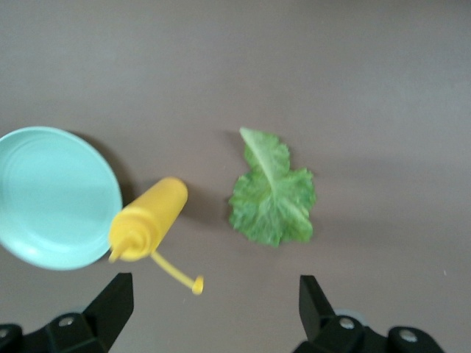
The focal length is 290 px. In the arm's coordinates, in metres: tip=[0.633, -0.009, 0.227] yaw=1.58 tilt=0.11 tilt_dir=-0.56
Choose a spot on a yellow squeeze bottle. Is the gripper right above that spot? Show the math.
Yellow squeeze bottle: at (140, 227)
Going straight down, the gripper lands at: (237, 187)
Offset right in the image ≈ -0.078 m
Offset up in the image ≈ -0.001 m
Image right, in the arm's axes = (cos(yaw), sin(yaw)) = (cos(1.58), sin(1.58)) = (-0.009, 1.000)
Image up, in the arm's axes = (-sin(yaw), cos(yaw)) = (-1.000, -0.009)
Move = offset right × image right + offset up × image up = -0.078 × (-0.009, 1.000) + (-0.001) × (-1.000, -0.009) = (0.002, -0.078) m
Goal = tip + move = (0.633, -0.009) + (0.002, -0.078) = (0.635, -0.087) m
Length of the move = √(0.002² + (-0.078)²) = 0.078 m
Lined up (within 0.02 m)? 0.078 ≥ 0.02, so no
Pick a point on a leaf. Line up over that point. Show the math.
Leaf: at (272, 200)
Going straight down, the gripper lands at: (237, 187)
Offset right in the image ≈ 0.046 m
Offset up in the image ≈ -0.012 m
Image right, in the arm's axes = (cos(yaw), sin(yaw)) = (cos(1.58), sin(1.58)) = (-0.009, 1.000)
Image up, in the arm's axes = (-sin(yaw), cos(yaw)) = (-1.000, -0.009)
Move = offset right × image right + offset up × image up = 0.046 × (-0.009, 1.000) + (-0.012) × (-1.000, -0.009) = (0.012, 0.046) m
Goal = tip + move = (0.633, -0.009) + (0.012, 0.046) = (0.645, 0.037) m
Length of the move = √(0.012² + 0.046²) = 0.048 m
Already lined up (within 0.02 m)? 0.048 ≥ 0.02, so no
